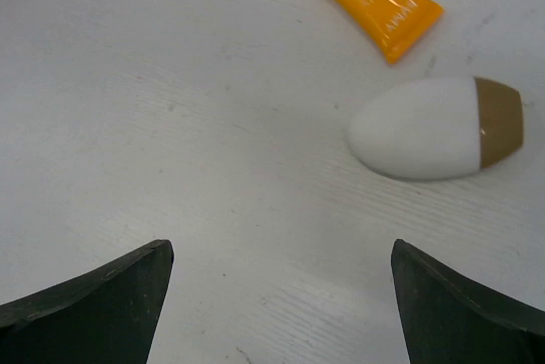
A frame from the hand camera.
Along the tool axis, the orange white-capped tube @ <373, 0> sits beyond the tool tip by eighteen centimetres.
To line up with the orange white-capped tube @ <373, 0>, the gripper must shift right.
